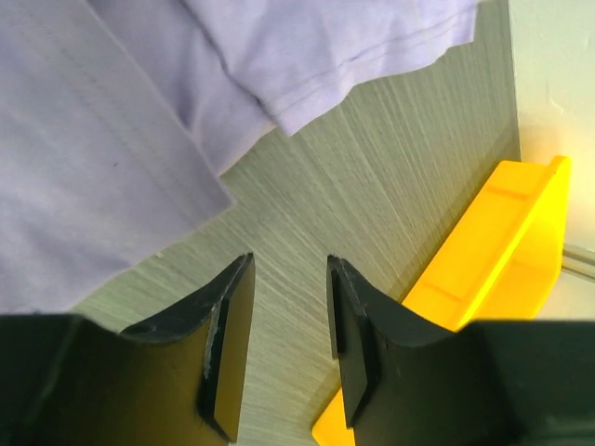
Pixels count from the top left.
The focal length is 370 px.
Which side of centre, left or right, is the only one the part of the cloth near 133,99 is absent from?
Right.
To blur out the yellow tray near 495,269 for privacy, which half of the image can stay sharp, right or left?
Left.
